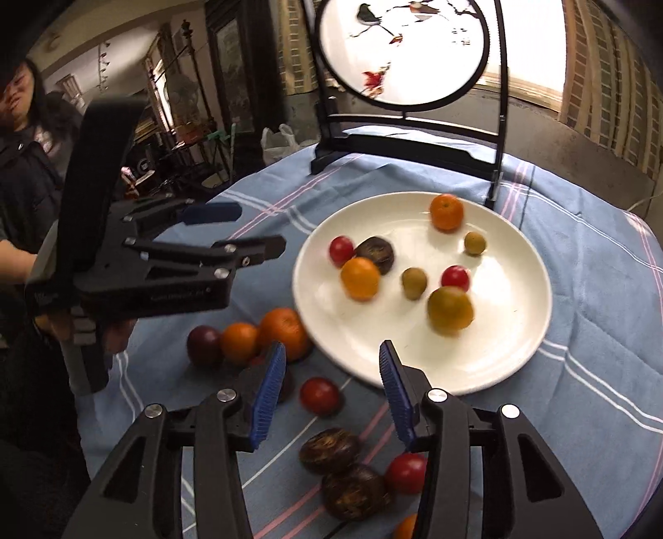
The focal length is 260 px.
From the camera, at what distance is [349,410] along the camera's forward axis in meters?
0.178

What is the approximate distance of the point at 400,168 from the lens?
43.2 centimetres

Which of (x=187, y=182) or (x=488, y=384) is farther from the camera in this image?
(x=187, y=182)

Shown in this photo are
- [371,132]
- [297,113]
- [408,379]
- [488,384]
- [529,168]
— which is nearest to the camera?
[408,379]

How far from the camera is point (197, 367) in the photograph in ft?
0.710

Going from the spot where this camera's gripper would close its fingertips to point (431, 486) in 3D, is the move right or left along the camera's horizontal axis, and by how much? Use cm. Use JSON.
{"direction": "right", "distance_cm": 2.2}

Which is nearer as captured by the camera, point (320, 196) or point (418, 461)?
point (418, 461)

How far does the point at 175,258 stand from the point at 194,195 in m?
2.829

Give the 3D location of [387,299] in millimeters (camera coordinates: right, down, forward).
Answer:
(51, 16, 236)

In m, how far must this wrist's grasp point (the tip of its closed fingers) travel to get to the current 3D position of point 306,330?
0.069

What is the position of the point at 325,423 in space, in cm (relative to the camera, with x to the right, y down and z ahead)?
(-0.6, 10.7, 17.4)

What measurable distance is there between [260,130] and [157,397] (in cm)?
160.6

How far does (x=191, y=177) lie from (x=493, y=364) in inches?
131.15

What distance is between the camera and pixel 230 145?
1592 millimetres

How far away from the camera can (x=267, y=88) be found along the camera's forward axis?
1.155 m

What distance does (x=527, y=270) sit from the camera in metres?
0.209

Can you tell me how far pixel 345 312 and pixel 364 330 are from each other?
2.6 centimetres

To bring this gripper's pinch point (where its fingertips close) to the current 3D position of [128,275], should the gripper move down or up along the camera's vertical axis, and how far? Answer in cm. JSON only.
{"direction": "up", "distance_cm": 4.0}

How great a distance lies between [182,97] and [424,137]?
219.4cm

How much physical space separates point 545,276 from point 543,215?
0.204 meters

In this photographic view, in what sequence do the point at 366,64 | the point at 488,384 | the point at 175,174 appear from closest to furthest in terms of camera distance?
the point at 488,384 → the point at 366,64 → the point at 175,174

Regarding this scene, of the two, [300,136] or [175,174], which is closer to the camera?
[300,136]

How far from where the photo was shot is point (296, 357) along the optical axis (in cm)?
20.0

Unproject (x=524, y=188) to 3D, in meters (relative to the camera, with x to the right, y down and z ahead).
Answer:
(0.359, -0.176, 0.355)

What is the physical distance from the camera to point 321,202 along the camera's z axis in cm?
37.7

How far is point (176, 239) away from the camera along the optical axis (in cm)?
38.5

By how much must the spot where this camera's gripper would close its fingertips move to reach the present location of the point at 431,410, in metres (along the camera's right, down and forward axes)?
(0.031, 0.005, -0.058)
